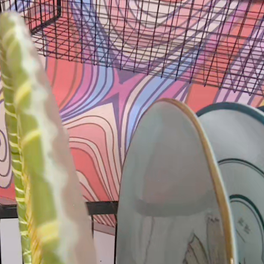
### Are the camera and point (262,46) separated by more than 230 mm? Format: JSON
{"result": true}

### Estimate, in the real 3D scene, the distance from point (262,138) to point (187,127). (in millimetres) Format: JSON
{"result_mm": 46}

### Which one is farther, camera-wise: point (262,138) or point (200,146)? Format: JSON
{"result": "point (262,138)"}

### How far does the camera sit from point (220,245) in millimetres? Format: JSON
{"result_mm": 123}

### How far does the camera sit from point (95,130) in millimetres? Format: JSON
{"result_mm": 532}

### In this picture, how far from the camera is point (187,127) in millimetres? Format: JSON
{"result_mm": 158}

